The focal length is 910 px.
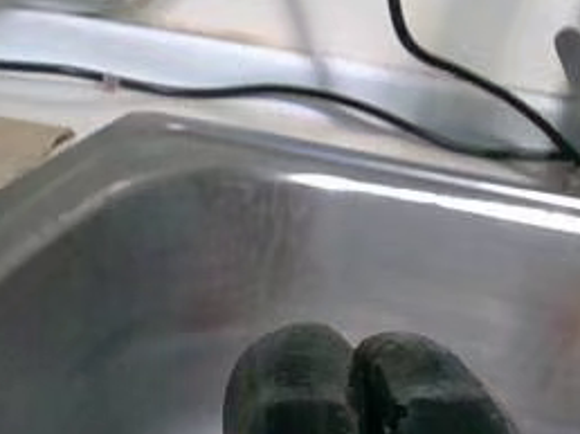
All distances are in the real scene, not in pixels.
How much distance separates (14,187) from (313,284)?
0.172 meters

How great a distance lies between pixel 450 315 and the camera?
1.586 feet

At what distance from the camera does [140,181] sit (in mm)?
430

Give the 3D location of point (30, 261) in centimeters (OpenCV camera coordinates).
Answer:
(-9.9, 1.7, 33.9)

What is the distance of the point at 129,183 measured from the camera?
16.67 inches

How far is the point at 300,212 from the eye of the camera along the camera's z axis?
0.474 meters

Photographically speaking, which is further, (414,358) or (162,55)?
(162,55)

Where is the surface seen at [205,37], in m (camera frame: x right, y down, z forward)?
(-0.054, -0.115, 0.583)

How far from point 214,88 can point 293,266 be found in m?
0.151

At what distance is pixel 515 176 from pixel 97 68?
0.886ft

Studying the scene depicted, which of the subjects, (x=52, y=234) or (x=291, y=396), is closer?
(x=291, y=396)

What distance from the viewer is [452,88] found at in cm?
55.9

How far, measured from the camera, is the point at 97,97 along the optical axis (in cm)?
54.4

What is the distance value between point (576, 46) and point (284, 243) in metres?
0.177

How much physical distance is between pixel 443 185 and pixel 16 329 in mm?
243

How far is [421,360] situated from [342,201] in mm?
390

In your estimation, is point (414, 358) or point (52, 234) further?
point (52, 234)

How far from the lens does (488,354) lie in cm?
48.6

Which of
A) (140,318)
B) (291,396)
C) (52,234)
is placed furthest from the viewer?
(140,318)

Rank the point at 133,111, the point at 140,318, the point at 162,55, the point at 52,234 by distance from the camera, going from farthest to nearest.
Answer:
1. the point at 162,55
2. the point at 133,111
3. the point at 140,318
4. the point at 52,234

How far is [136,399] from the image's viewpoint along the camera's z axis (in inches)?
17.75

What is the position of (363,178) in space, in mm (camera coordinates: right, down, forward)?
(38, -20, 477)

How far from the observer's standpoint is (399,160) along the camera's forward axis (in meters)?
0.497
